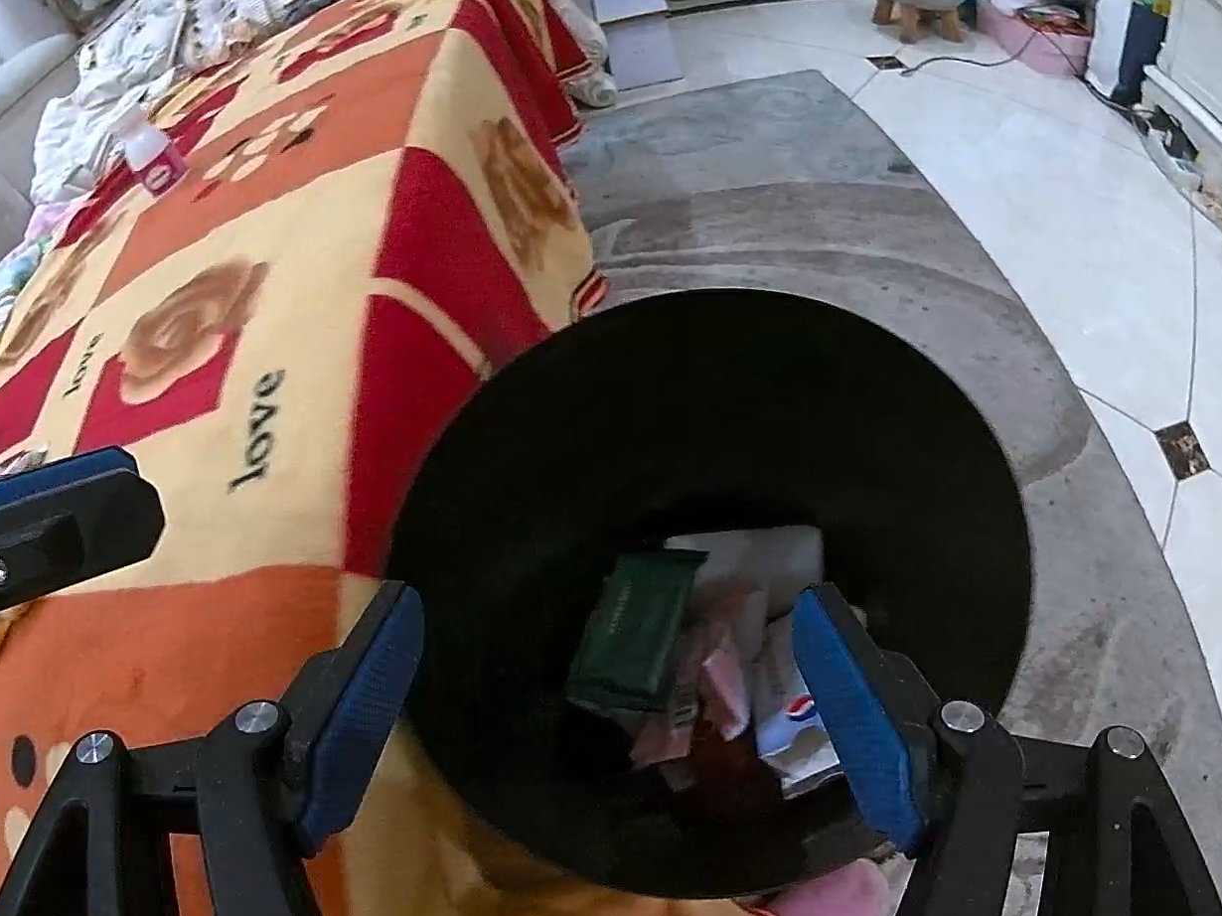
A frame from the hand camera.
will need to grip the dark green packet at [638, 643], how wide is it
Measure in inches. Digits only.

1.7

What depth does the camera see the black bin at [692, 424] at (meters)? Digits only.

0.274

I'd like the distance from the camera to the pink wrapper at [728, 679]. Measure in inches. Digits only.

10.2

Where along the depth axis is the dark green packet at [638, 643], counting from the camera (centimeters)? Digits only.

27.6

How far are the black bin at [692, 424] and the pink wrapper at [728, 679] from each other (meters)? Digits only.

0.117

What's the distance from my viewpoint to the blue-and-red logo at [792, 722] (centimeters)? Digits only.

24.7

